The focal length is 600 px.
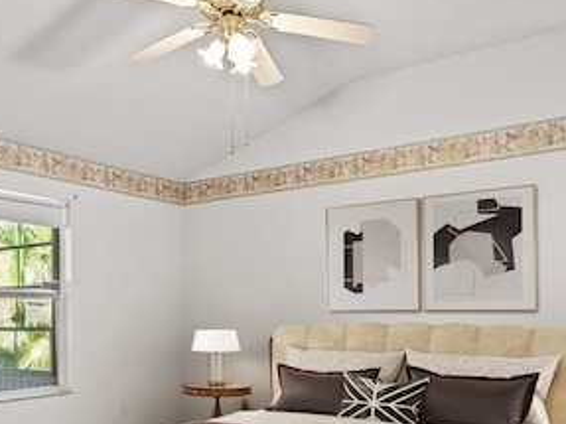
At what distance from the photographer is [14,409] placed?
459 centimetres

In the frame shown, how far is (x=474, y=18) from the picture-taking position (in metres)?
4.03

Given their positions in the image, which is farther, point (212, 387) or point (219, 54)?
point (212, 387)

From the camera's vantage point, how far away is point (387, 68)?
4.87m

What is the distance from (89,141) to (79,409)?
7.29ft

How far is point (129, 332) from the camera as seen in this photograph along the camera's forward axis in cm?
548

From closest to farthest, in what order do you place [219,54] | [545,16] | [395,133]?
[219,54]
[545,16]
[395,133]

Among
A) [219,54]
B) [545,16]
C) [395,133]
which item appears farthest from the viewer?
[395,133]

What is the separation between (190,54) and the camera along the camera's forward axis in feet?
14.4

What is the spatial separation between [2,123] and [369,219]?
9.17 feet

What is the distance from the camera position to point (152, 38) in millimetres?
4032

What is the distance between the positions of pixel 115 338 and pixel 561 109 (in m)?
4.02

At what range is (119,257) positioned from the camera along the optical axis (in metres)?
5.49

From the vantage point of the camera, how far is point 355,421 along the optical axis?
358 centimetres

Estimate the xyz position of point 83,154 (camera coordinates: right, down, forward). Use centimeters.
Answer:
(-164, -43, 525)

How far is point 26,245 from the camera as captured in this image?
5003 millimetres

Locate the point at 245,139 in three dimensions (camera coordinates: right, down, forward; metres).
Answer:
(-0.32, -0.62, 5.62)

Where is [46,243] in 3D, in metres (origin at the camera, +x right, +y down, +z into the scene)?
(-1.94, 0.29, 5.11)

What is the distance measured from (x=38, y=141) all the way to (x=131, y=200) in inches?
39.7

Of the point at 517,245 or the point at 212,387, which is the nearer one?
the point at 517,245

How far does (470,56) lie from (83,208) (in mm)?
3324

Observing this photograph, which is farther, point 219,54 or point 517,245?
point 517,245

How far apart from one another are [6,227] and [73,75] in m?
1.43
